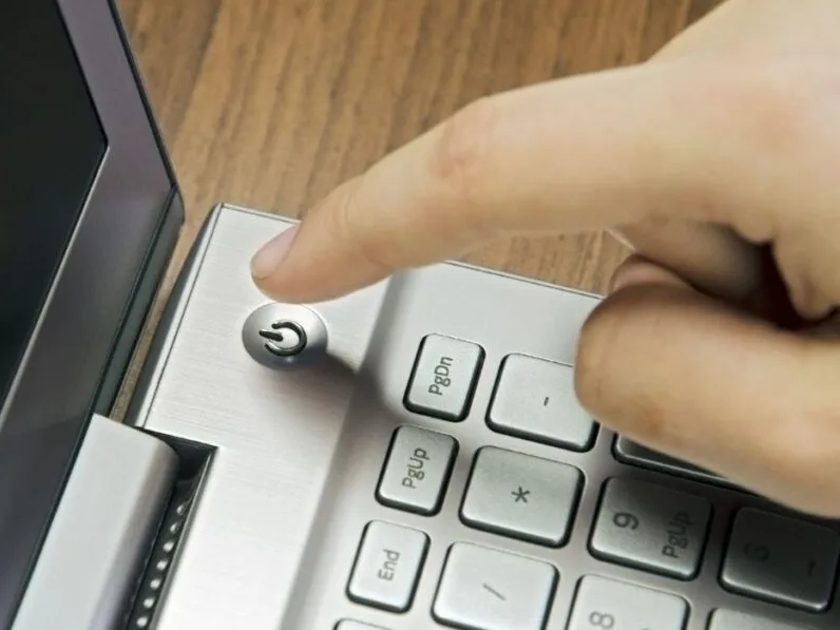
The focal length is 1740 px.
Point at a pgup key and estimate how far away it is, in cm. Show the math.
Location: (417, 470)
Opposite edges: (401, 509), (432, 432)
Apparent size = √((432 − 401)² + (509 − 432)²) = 83 px
True size ≈ 1.1 cm
Depth = focal length × true size / apparent size = 1740 × 1.1 / 83 = 23.1 cm
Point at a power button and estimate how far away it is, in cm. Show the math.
Location: (285, 335)
Opposite edges: (244, 331), (326, 340)
Apparent size = √((326 − 244)² + (340 − 331)²) = 82 px
True size ≈ 1.1 cm
Depth = focal length × true size / apparent size = 1740 × 1.1 / 82 = 23.3 cm
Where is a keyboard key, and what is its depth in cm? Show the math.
Location: (651, 528)
Opposite edges: (597, 514), (704, 540)
Apparent size = √((704 − 597)² + (540 − 514)²) = 110 px
True size ≈ 1.4 cm
Depth = focal length × true size / apparent size = 1740 × 1.4 / 110 = 22.1 cm
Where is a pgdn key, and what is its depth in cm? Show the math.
Location: (443, 377)
Opposite edges: (430, 415), (459, 340)
Apparent size = √((459 − 430)² + (415 − 340)²) = 80 px
True size ≈ 1.1 cm
Depth = focal length × true size / apparent size = 1740 × 1.1 / 80 = 23.9 cm
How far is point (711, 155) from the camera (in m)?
0.188
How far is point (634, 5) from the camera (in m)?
0.286
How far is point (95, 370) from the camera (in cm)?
23.8
